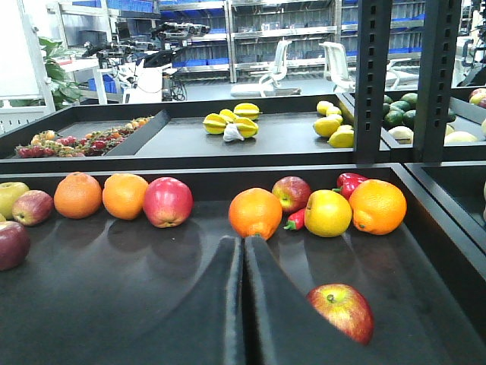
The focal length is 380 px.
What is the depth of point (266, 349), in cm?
6.2
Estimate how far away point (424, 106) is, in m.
0.768
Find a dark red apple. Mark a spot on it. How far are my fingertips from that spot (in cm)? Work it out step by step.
Where the fingertips would meet: pixel (241, 265), depth ≈ 12.0 cm
Dark red apple: pixel (33, 208), depth ≈ 76.2 cm
Forward = object depth - fingertip depth = 76.2 - 12.0 = 64.2 cm
Right of the fingertips ≈ -41.7 cm
Down from the fingertips ≈ 4.4 cm
Straight-line distance = √(forward² + right² + down²) = √(64.2² + (-41.7)² + 4.4²) = 76.7 cm
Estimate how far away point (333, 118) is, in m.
1.219
